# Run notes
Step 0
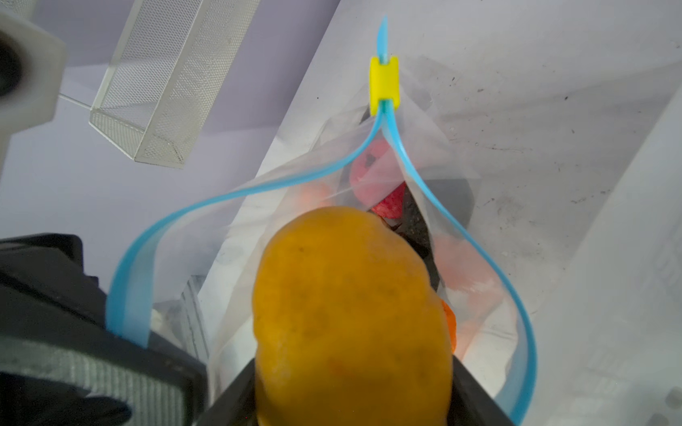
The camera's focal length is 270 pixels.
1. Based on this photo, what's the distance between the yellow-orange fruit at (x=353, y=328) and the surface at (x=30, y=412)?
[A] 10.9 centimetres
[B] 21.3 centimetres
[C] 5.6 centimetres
A
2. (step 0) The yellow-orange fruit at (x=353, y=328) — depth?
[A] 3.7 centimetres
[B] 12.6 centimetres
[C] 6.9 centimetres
C
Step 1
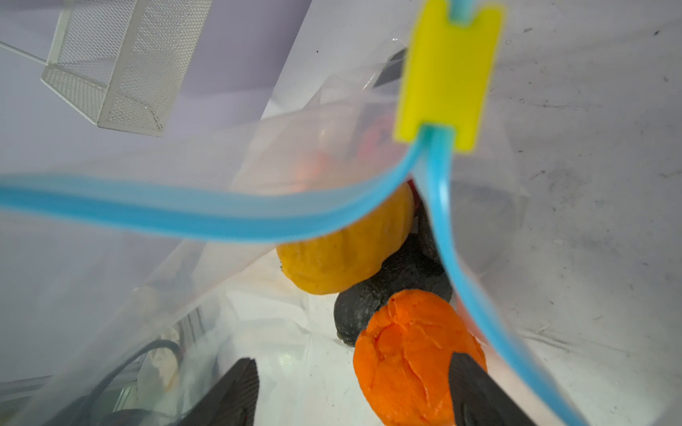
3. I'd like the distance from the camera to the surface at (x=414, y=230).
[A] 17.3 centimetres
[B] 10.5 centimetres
A
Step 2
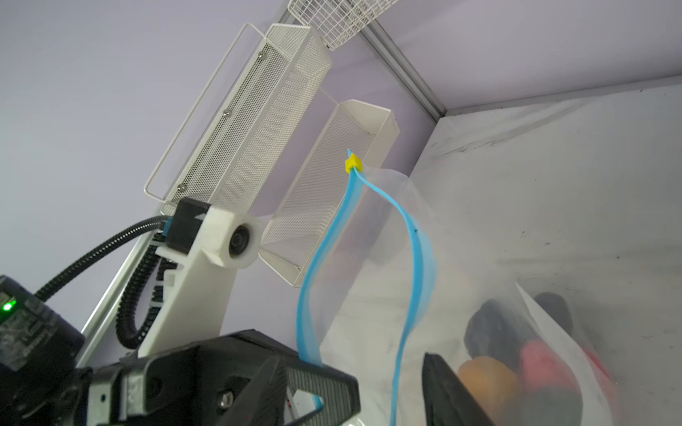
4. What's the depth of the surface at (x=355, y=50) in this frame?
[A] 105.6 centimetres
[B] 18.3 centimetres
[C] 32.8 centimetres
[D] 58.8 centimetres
D
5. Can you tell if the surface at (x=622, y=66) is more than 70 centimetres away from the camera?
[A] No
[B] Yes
A
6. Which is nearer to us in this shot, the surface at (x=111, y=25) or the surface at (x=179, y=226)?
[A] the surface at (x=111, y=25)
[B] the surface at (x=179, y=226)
B
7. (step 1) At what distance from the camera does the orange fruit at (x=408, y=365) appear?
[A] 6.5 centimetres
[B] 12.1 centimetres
B
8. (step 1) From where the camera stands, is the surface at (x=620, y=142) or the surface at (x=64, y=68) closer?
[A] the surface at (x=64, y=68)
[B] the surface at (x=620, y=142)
B
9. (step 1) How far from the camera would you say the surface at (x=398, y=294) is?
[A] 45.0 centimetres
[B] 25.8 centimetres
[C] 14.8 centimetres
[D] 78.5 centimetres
C
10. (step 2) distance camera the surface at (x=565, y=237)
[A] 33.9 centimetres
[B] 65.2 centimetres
A
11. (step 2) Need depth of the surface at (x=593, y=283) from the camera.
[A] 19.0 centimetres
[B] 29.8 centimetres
B
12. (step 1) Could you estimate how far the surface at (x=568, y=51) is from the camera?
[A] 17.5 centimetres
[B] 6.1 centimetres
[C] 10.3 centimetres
A
